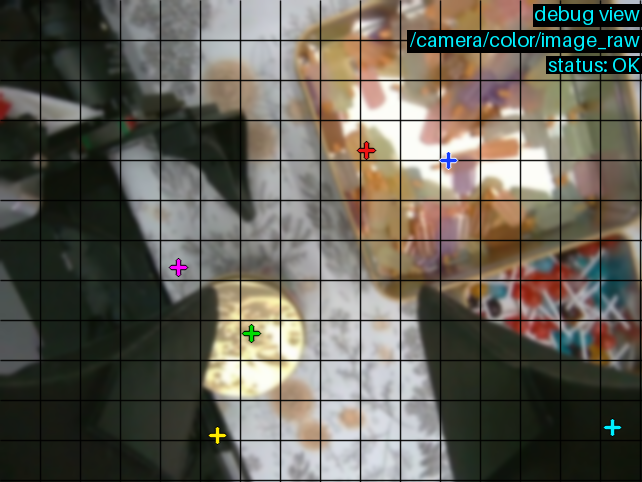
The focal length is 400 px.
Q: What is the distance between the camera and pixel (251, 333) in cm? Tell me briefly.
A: In this image, the depth of pixel (251, 333) is roughly 25.8 cm.
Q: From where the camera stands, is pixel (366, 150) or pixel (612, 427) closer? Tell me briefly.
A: Pixel (366, 150) and pixel (612, 427) differ in depth, and the closer of them is pixel (612, 427).
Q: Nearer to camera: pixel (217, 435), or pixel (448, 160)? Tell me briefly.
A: Between pixel (217, 435) and pixel (448, 160), the lens is nearest to pixel (448, 160).
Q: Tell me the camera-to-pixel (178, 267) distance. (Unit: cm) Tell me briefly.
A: Pixel (178, 267) appears at a camera distance of 32.3 cm.
